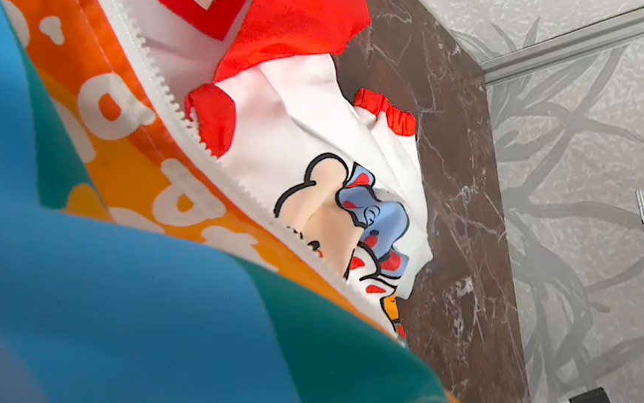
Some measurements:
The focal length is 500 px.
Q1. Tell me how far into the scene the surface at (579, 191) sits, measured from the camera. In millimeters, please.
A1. I'd estimate 728 millimeters.

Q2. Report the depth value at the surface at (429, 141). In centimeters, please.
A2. About 55.1 centimeters.

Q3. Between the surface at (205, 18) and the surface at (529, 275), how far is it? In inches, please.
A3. That's roughly 25.2 inches.

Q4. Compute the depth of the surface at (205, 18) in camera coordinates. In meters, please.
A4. Roughly 0.308 meters from the viewpoint.

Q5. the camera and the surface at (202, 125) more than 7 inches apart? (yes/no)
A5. yes

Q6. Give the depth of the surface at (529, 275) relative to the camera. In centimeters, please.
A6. Estimated at 76.3 centimeters.

